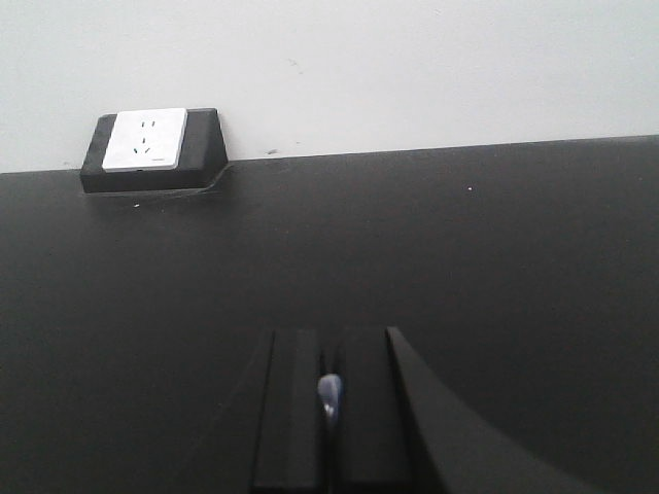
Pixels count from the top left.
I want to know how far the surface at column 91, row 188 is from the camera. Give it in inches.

23.4 inches

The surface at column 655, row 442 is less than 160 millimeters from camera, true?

Nope

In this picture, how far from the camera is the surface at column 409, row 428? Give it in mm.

82 millimeters

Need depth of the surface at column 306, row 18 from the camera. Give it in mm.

571 millimeters

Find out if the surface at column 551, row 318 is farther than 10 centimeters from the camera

Yep

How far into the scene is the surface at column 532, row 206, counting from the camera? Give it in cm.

46.4 centimeters

